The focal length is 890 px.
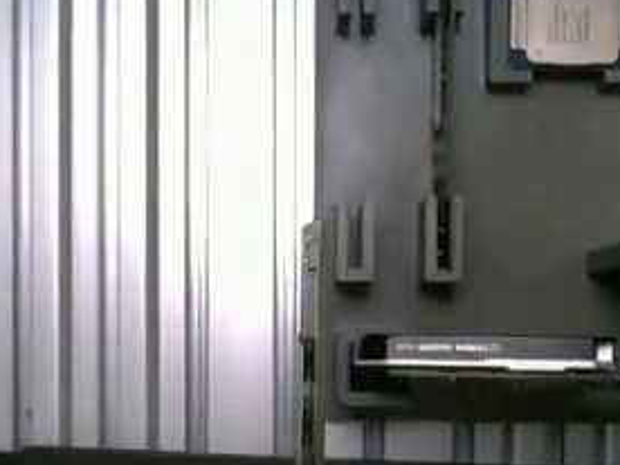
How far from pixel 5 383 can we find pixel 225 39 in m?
0.185

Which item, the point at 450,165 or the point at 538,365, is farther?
the point at 450,165

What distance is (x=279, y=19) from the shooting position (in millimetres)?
414

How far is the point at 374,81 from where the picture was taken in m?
0.399

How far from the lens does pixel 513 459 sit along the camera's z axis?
1.270 ft

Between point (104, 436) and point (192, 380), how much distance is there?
0.047 metres

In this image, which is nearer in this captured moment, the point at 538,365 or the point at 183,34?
the point at 538,365

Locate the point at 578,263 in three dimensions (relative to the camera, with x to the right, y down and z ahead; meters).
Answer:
(0.114, 0.015, 0.390)

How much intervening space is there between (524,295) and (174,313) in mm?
153

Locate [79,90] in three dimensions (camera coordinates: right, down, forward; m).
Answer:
(-0.105, -0.064, 0.407)

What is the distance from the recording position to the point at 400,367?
0.313 meters

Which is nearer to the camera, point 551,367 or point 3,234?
point 551,367

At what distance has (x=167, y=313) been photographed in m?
0.394

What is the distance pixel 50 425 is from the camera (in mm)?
386

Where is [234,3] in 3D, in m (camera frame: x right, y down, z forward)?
(-0.035, -0.102, 0.414)

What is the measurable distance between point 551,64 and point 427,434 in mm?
165

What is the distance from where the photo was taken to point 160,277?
39.6cm

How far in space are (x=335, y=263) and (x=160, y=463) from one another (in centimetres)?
11.4

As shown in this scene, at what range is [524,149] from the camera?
1.297 ft

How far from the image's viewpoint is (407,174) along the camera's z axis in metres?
0.393

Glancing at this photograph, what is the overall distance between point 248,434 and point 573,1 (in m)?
0.229
